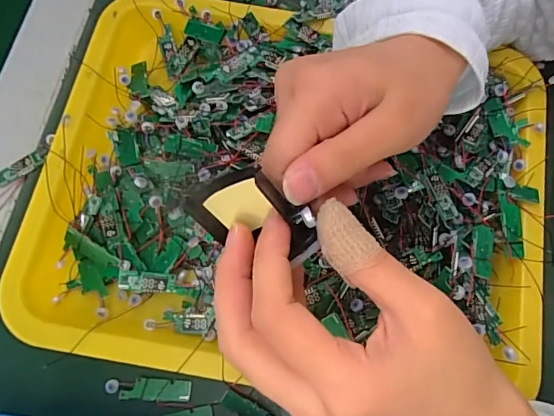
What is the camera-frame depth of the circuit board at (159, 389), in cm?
28.5
